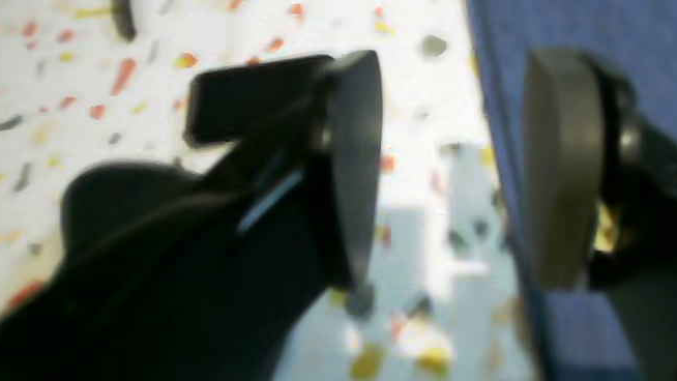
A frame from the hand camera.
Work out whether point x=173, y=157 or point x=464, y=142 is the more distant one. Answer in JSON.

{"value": "point x=173, y=157"}

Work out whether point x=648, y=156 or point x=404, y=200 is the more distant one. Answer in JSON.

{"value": "point x=404, y=200"}

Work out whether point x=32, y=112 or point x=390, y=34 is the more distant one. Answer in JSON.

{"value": "point x=32, y=112"}

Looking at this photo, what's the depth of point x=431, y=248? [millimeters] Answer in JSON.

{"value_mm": 217}

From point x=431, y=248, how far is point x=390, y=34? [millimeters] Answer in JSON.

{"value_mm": 101}

